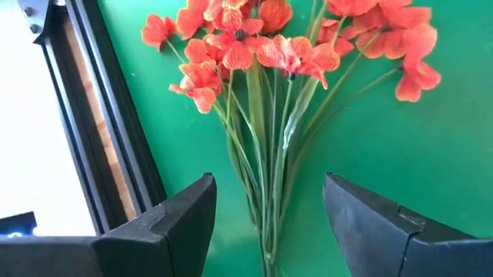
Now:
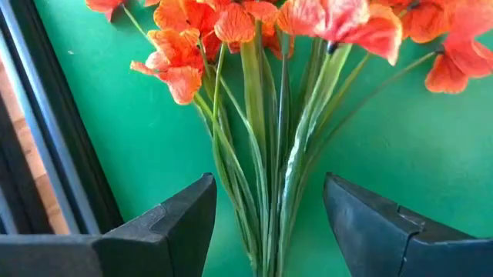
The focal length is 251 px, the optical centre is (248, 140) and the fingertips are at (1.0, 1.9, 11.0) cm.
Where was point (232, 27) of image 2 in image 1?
[235, 59]
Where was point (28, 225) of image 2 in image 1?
[106, 197]
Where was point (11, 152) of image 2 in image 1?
[95, 145]
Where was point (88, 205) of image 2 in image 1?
[144, 185]
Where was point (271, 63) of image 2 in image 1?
[270, 79]
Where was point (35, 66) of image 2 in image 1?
[111, 85]
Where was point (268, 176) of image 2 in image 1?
[268, 167]
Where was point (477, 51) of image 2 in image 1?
[420, 70]
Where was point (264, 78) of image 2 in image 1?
[264, 91]
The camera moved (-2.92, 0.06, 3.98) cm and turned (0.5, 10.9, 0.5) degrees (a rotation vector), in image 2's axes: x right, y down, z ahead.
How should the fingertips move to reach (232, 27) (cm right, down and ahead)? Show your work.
Same point in image 1: (235, 59)
Lens distortion: small
Without the rotation = (235, 59) rotated by (-0.5, -10.9, -0.5) degrees = (185, 59)
Disparity in x = 185 − 232 = -47 px
Pixels from centre = 185 − 248 = -63 px
Depth = (focal length × move right − pixels from centre × move ahead) ÷ disparity = (251 × (-2.92) − (-63) × 3.98) ÷ (-47) = (-732.92 − (-250.74)) ÷ (-47) = -482.18 ÷ (-47) = 10.3 cm
Right of the camera = (x − centre x) × depth ÷ focal length = (232 − 248) × 10.3 ÷ 251 = -0.7 cm
Down from the camera = (y − centre y) × depth ÷ focal length = (27 − 140) × 10.3 ÷ 251 = -4.6 cm
From the fingertips = (right, down, depth) − fingertips = (-0.7, -4.6, 10.3) − (1.0, 1.9, 11.0) = (-1.7, -6.5, -0.7) cm
Between the fingers? no
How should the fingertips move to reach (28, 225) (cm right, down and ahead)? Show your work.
Same point in image 1: (106, 197)
Lens distortion: small
Without the rotation = (106, 197) rotated by (-0.5, -10.9, -0.5) degrees = (35, 209)
Disparity in y = 209 − 225 = -16 px
Pixels from centre = 209 − 140 = 69 px
Depth = (focal length × move down − pixels from centre × move ahead) ÷ disparity = (251 × 0.06 − 69 × 3.98) ÷ (-16) = (15.06 − 274.62) ÷ (-16) = -259.56 ÷ (-16) = 16.2 cm
Right of the camera ≈ -14.5 cm
Down from the camera ≈ 5.6 cm
From the fingertips = (right, down, depth) − fingertips = (-14.5, 5.6, 16.2) − (1.0, 1.9, 11.0) = (-15.5, 3.7, 5.2) cm
Between the fingers? no
